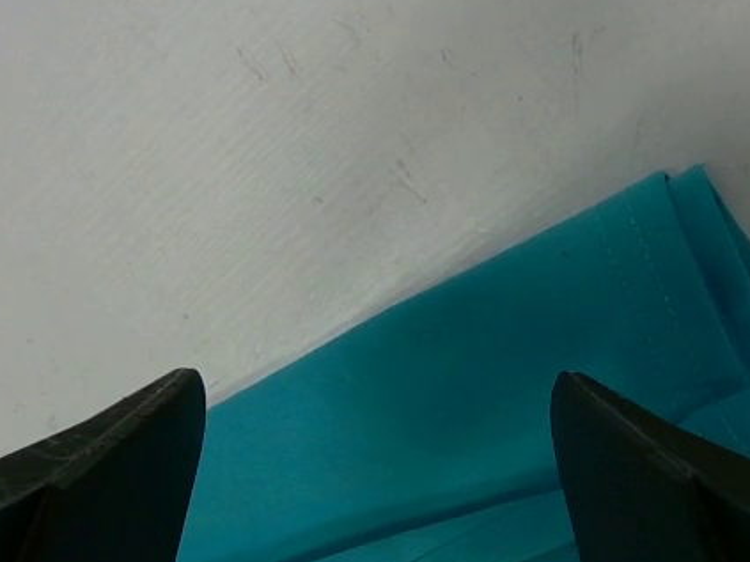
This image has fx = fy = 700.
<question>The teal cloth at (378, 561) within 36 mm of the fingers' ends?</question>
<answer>no</answer>
